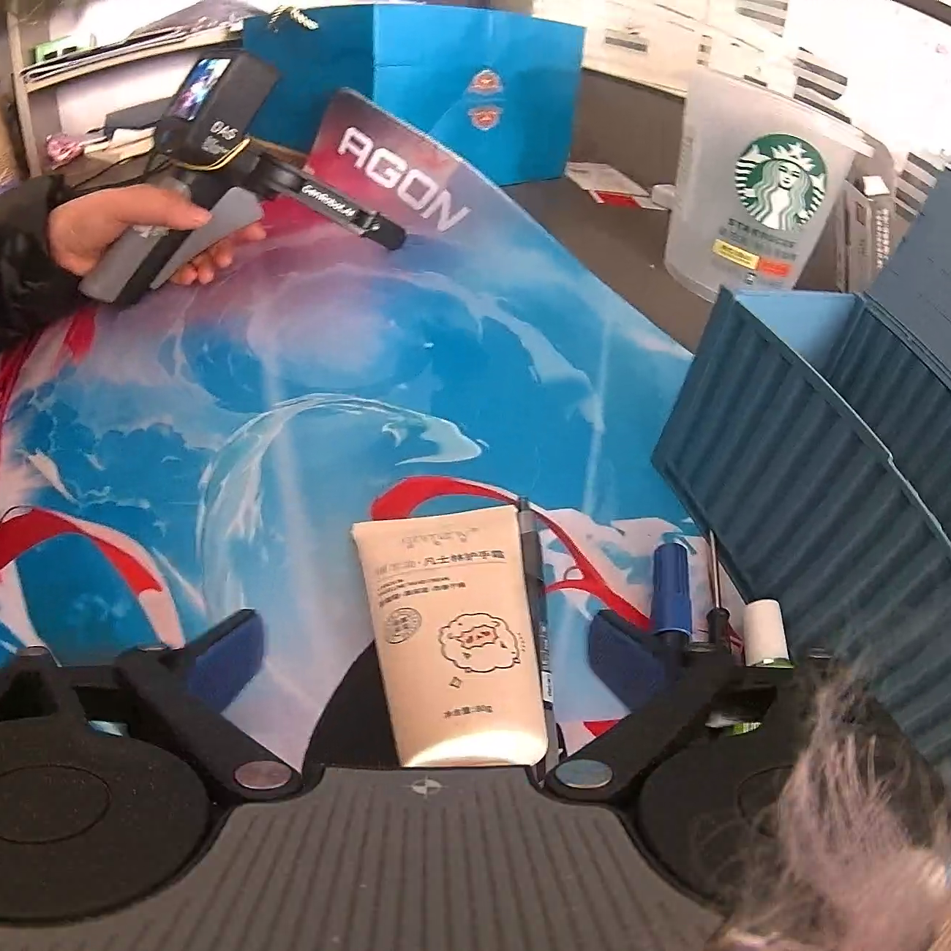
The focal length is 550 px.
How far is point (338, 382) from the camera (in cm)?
27.4
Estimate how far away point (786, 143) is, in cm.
24.7
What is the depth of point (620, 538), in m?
0.215
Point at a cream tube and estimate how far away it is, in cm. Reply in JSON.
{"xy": [443, 579], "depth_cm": 17.3}
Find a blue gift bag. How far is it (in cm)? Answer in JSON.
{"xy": [488, 84], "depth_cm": 41.4}
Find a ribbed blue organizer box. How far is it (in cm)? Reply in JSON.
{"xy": [813, 513], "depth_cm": 15.3}
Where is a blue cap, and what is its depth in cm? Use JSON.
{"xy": [671, 559], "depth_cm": 19.6}
